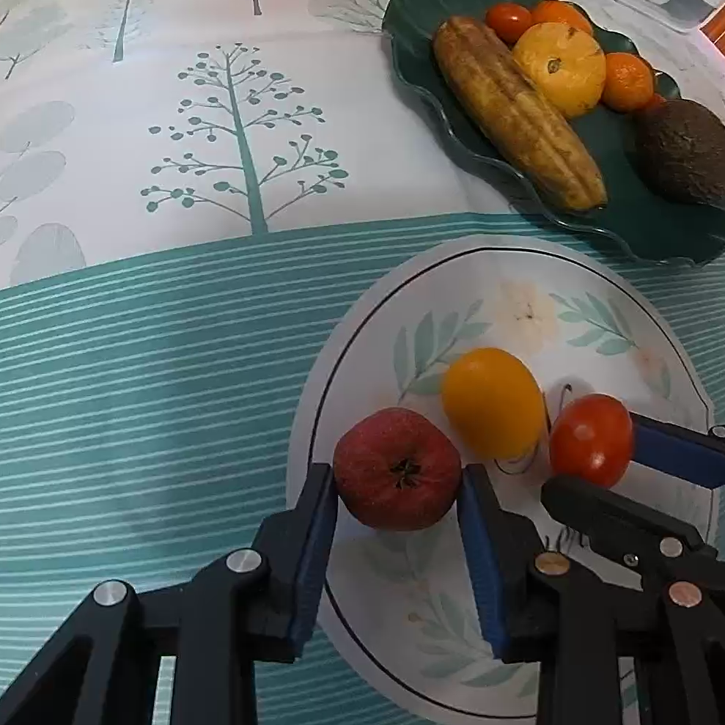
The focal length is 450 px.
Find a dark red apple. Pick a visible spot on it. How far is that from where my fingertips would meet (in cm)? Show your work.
Where the fingertips would meet: pixel (389, 481), depth ≈ 13.1 cm
Dark red apple: pixel (397, 478), depth ≈ 10.9 cm
Ahead = object depth - fingertip depth = 10.9 - 13.1 = -2.2 cm
Right of the fingertips ≈ 0.2 cm
Down from the fingertips ≈ -0.6 cm
Total distance = sqrt(ahead^2 + right^2 + down^2) = sqrt((-2.2)^2 + 0.2^2 + (-0.6)^2) = 2.3 cm
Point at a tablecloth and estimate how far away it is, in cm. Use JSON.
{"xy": [64, 381], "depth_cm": 12.4}
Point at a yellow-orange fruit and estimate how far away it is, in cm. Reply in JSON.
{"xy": [492, 403], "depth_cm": 13.0}
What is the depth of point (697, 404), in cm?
18.7
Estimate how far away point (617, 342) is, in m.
0.183
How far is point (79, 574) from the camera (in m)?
0.108
